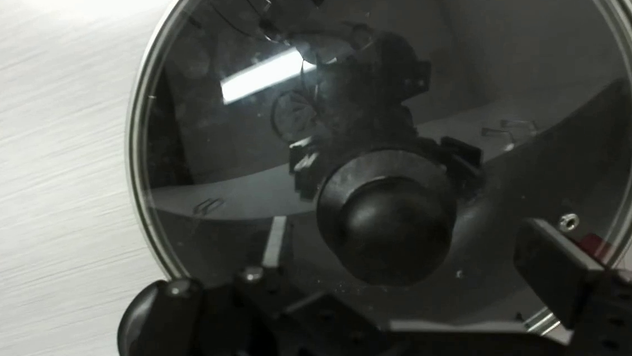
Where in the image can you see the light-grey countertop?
45,179
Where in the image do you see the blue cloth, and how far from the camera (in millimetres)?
I don't see the blue cloth anywhere in the frame.
